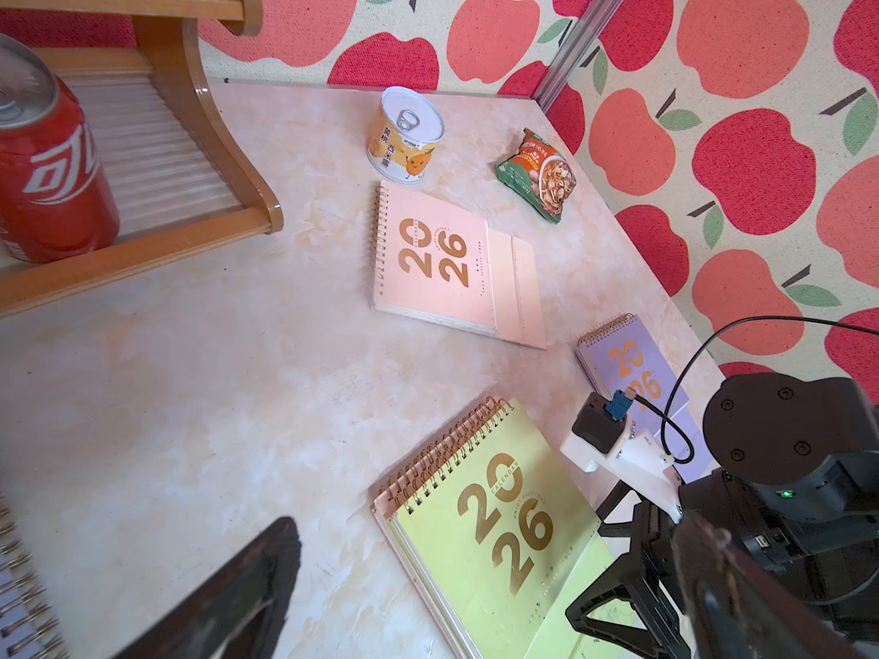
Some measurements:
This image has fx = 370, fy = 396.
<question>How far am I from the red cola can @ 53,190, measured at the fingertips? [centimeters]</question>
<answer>Approximately 26.9 cm.</answer>
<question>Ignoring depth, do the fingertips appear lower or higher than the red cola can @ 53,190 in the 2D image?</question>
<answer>Lower.</answer>
